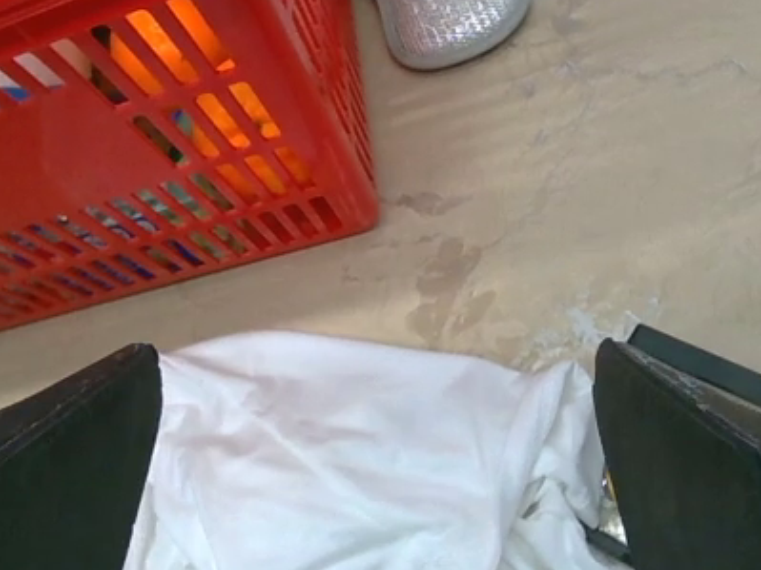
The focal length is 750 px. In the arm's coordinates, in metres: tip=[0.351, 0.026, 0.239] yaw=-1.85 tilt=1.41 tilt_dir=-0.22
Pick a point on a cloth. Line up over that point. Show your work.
Cloth: at (359, 509)
Going straight down, the gripper lands at: (543, 535)
Gap right in the image ≈ -0.080 m
Gap up in the image ≈ 0.015 m
Image right, in the arm's axes = (cos(yaw), sin(yaw)) = (cos(-1.85), sin(-1.85)) = (-0.276, -0.961)
Image up, in the arm's axes = (-sin(yaw), cos(yaw)) = (0.961, -0.276)
Move = gap right × image right + gap up × image up = -0.080 × (-0.276, -0.961) + 0.015 × (0.961, -0.276) = (0.036, 0.073) m
Goal = tip + move = (0.351, 0.026) + (0.036, 0.073) = (0.387, 0.099) m
Length of the move = √(0.036² + 0.073²) = 0.081 m
Lined up before the move (within 0.02 m)? 0.081 ≥ 0.02, so no
